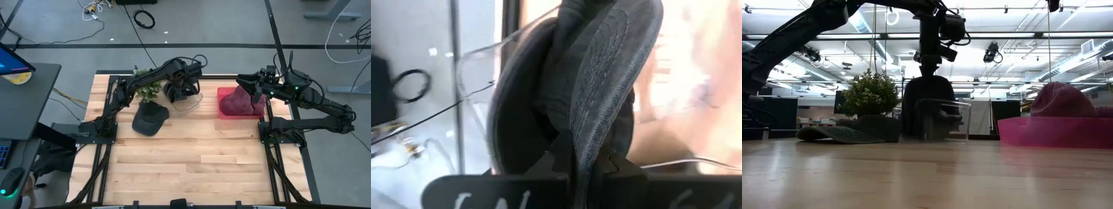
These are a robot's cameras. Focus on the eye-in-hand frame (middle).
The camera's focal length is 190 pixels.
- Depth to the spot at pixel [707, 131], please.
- 8.9 inches
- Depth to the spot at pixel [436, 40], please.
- 57.4 inches
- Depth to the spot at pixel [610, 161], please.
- 2.6 inches
